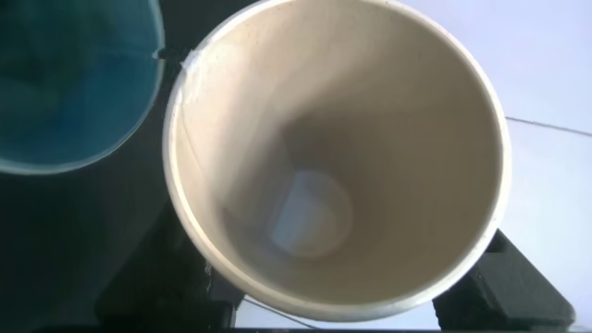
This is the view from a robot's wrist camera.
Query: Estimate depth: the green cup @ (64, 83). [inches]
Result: 4.8
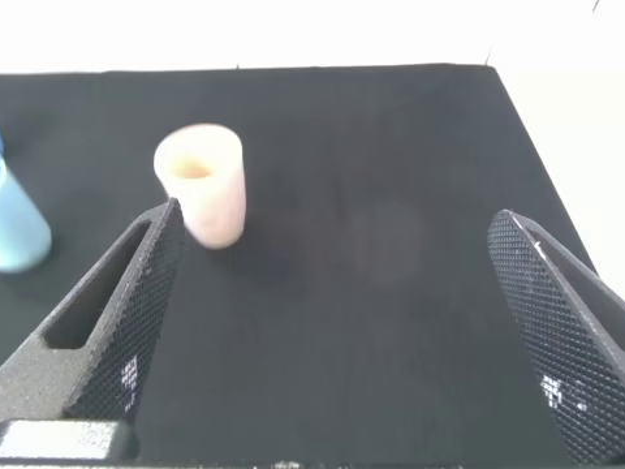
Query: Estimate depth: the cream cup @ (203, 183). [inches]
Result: 14.3
